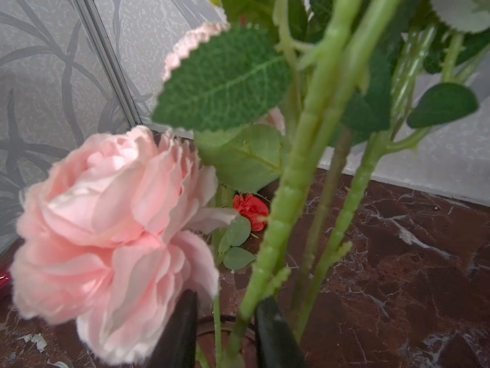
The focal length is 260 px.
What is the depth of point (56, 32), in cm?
61.2
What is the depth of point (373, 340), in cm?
32.3
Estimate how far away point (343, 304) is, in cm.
35.8
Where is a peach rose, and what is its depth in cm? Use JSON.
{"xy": [89, 237], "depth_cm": 7.8}
